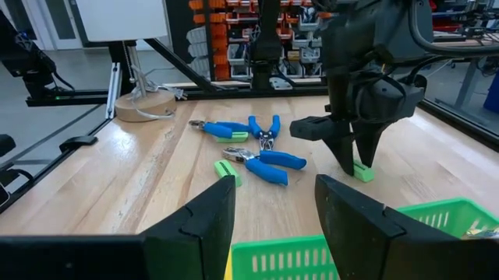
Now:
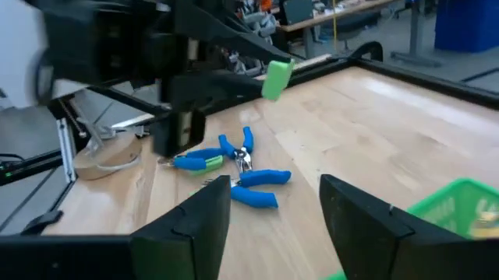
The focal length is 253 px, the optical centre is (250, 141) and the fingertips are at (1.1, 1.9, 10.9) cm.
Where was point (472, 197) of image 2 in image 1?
[468, 216]
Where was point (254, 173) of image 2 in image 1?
[273, 153]
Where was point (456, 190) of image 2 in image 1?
[453, 207]
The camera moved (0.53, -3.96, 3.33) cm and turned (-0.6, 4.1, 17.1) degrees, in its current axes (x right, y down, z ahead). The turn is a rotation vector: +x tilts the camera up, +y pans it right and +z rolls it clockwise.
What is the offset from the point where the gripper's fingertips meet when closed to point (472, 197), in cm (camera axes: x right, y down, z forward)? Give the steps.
In image 1: (468, 216)
Lens distortion: small
Without the rotation = (468, 216) rotated by (0.6, -4.1, -17.1) degrees = (449, 148)
Disparity in y = 148 - 197 = -49 px
Pixels from centre = 148 - 141 = 7 px
Depth = (focal length * move down - pixels from centre * move ahead) / disparity = (253 * (-3.96) - 7 * 3.33) / (-49) = (-1001.88 - 23.31) / (-49) = -1025.19 / (-49) = 20.9 cm
Right of the camera ≈ 18.6 cm
Down from the camera ≈ 4.6 cm
From the fingertips = (right, down, depth) - fingertips = (18.6, 4.6, 20.9) - (1.1, 1.9, 10.9) = (17.5, 2.7, 10.0) cm
Between the fingers? no
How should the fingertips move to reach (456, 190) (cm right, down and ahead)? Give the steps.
In image 1: (453, 207)
Lens distortion: small
Without the rotation = (453, 207) rotated by (0.6, -4.1, -17.1) degrees = (434, 144)
Disparity in y = 144 - 190 = -46 px
Pixels from centre = 144 - 141 = 3 px
Depth = (focal length * move down - pixels from centre * move ahead) / disparity = (253 * (-3.96) - 3 * 3.33) / (-46) = (-1001.88 - 9.99) / (-46) = -1011.87 / (-46) = 22.0 cm
Right of the camera ≈ 18.2 cm
Down from the camera ≈ 4.3 cm
From the fingertips = (right, down, depth) - fingertips = (18.2, 4.3, 22.0) - (1.1, 1.9, 10.9) = (17.1, 2.4, 11.1) cm
Between the fingers? no
